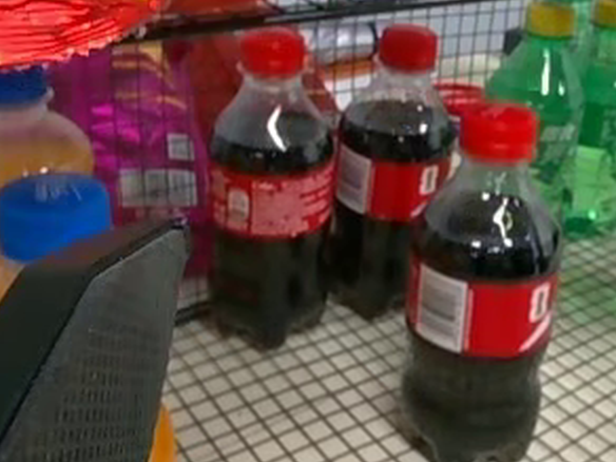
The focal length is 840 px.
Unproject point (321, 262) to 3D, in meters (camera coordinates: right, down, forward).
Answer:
(0.008, 0.015, 0.403)

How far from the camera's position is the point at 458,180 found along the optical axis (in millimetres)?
313

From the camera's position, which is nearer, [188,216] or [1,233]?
[1,233]

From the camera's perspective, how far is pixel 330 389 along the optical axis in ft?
1.289

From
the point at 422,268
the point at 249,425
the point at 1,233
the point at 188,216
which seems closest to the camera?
the point at 1,233

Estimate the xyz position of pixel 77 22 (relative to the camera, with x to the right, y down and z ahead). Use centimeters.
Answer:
(-4.2, -3.8, 15.3)

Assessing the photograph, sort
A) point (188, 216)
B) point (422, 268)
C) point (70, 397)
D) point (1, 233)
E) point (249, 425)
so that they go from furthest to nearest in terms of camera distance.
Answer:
point (188, 216), point (249, 425), point (422, 268), point (1, 233), point (70, 397)

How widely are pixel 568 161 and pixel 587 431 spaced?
16.3 cm

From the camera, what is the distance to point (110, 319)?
8.1 centimetres

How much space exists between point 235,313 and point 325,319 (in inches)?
2.27

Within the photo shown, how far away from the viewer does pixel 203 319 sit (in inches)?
17.06

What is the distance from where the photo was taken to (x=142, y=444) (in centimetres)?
9.0

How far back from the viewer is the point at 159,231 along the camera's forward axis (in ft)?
0.313

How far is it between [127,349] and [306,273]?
0.311 m

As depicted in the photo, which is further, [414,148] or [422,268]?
[414,148]

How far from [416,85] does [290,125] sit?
0.221 ft

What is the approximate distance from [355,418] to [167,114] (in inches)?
7.86

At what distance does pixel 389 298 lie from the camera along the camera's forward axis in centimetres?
43.5

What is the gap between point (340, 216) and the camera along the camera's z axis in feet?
1.361

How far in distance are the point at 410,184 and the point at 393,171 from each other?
11 millimetres

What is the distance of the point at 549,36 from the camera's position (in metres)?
0.439

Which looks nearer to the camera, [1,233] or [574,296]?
[1,233]

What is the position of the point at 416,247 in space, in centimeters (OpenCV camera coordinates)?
(4.2, 0.7, 31.8)
